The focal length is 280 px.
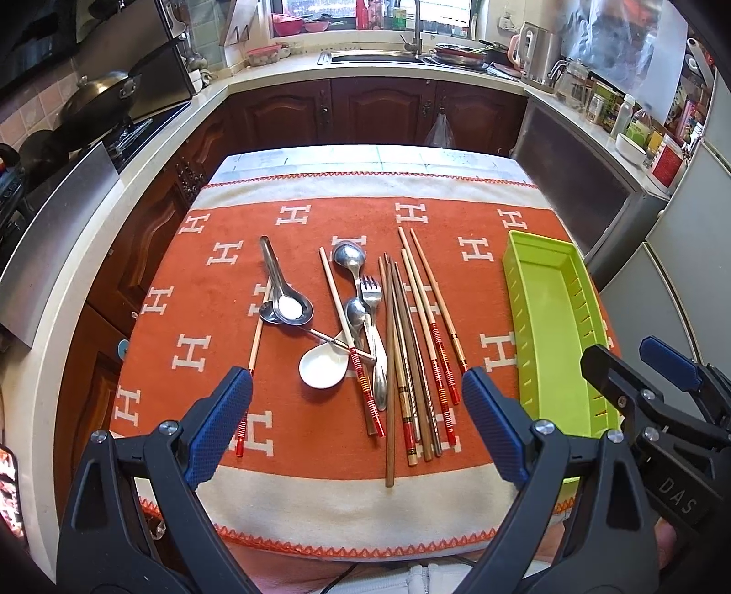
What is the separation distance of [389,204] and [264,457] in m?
0.374

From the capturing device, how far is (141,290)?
409 mm

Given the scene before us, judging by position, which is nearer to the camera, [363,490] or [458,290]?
[363,490]

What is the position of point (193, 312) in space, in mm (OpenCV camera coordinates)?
(-208, 32, 308)

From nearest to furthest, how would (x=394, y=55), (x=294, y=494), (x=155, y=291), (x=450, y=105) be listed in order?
(x=294, y=494) → (x=155, y=291) → (x=450, y=105) → (x=394, y=55)

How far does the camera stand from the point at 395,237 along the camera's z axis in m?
0.375

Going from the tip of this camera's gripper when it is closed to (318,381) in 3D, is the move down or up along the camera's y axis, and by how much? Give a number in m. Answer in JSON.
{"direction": "down", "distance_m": 0.050}

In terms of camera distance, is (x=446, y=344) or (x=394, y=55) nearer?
(x=446, y=344)

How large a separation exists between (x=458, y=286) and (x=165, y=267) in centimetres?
41.6

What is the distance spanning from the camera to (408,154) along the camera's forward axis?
0.520m

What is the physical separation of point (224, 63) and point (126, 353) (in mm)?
1083

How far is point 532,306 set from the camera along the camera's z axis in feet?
1.007

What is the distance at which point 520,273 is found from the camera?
11.05 inches

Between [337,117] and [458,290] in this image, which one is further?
[337,117]

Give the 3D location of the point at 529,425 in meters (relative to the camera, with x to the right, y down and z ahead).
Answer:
(0.056, 0.045, 0.071)

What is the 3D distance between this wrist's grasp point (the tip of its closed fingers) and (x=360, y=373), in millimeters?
139

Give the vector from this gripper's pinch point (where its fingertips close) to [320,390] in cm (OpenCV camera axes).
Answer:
(-3.7, 6.6, 12.8)

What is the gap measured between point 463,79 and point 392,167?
65.0 centimetres

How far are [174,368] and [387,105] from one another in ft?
3.225

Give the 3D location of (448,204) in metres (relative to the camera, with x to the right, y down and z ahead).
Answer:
(0.143, -0.131, 0.420)

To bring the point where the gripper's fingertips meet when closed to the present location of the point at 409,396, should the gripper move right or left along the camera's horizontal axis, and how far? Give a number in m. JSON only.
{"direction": "right", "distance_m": 0.048}

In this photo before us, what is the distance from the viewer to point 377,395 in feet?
0.826

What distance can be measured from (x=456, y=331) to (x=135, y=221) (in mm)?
548

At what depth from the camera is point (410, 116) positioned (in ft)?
2.872

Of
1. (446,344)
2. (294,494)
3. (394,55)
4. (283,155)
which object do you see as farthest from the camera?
(394,55)

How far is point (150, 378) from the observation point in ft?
0.834

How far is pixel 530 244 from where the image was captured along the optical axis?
32.7 centimetres
